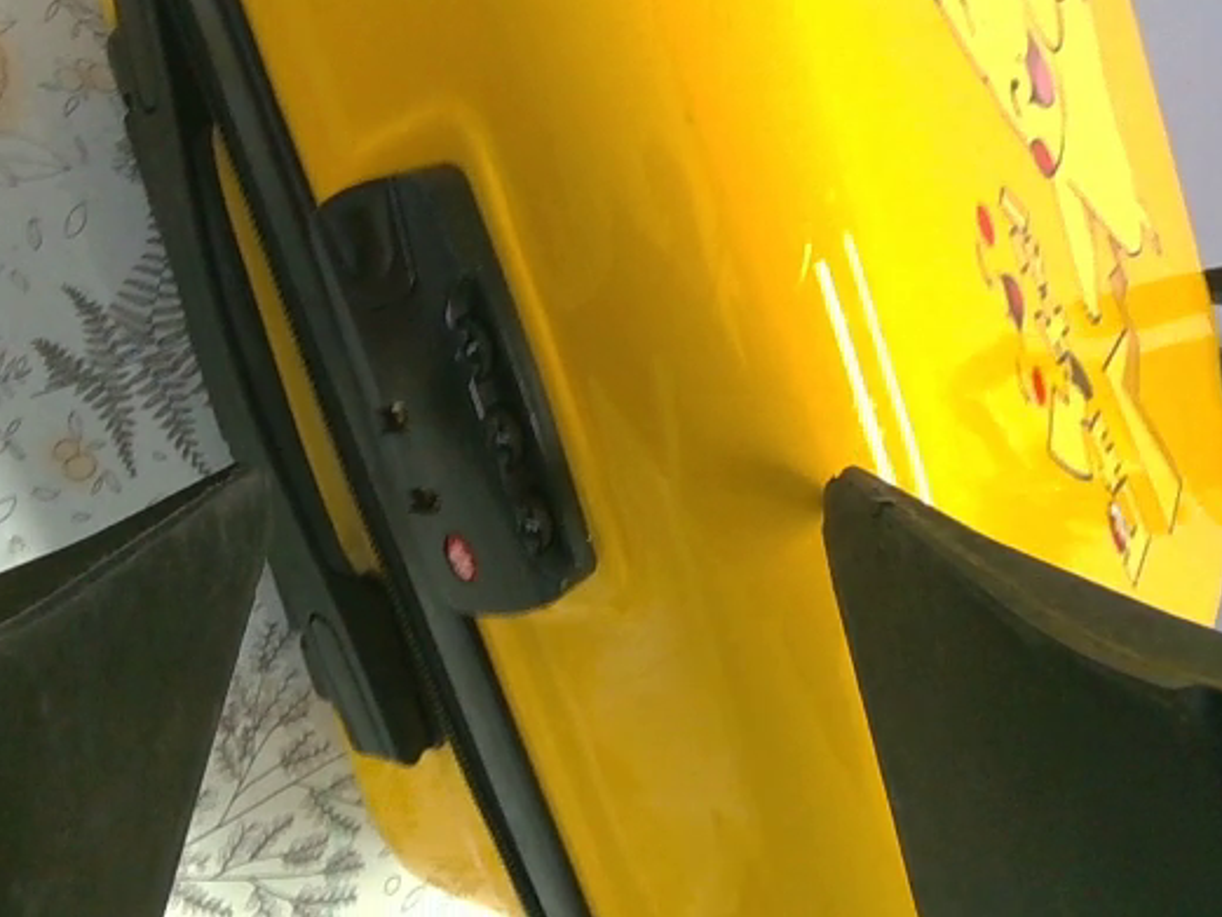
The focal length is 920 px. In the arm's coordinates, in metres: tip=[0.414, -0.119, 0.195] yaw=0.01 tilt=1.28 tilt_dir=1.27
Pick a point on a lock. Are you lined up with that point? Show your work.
Lock: at (465, 392)
Where the gripper would land, going straight down: (494, 490)
Error right in the picture ≈ -0.009 m
Error up in the picture ≈ 0.016 m
Picture right, in the arm's axes = (cos(yaw), sin(yaw)) = (cos(0.01), sin(0.01)) = (1.000, 0.010)
Picture up, in the arm's axes = (-sin(yaw), cos(yaw)) = (-0.010, 1.000)
Move = error right × picture right + error up × picture up = -0.009 × (1.000, 0.010) + 0.016 × (-0.010, 1.000) = (-0.009, 0.016) m
New position = tip + move = (0.414, -0.119) + (-0.009, 0.016) = (0.405, -0.103) m
Length of the move = √((-0.009)² + 0.016²) = 0.018 m
Lined up (within 0.02 m)? 0.018 < 0.02, so yes
